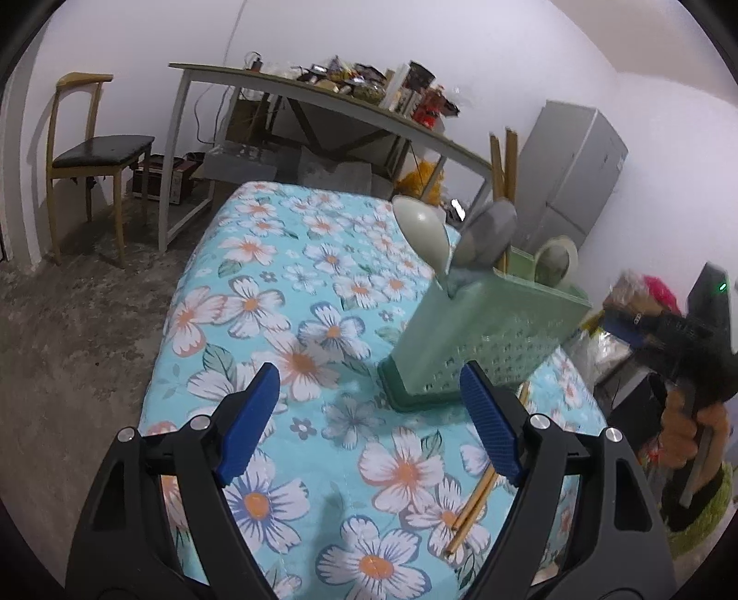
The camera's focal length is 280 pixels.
point (275,160) distance from lens (cm): 102.5
distance from camera to point (599,364) (cm): 121.2
how much farther point (143,357) is than point (287,264) (cm): 26.9
greater camera distance (point (289,249), point (359,167)): point (359,167)
camera-to-point (213,101) distance (cm): 135.9
